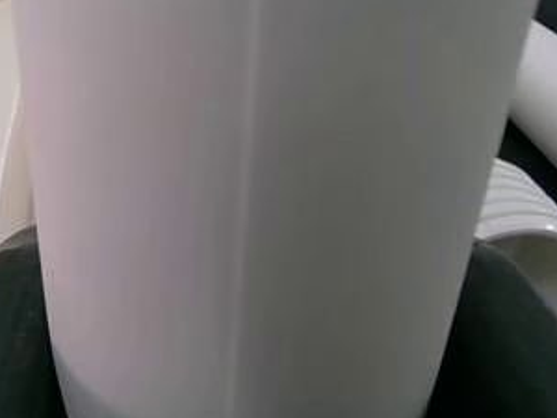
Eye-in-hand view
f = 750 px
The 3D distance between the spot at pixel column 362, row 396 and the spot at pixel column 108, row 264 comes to 0.8 in.
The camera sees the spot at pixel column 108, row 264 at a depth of 2.1 in.
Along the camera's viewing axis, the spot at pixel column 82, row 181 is 2.0 in out.
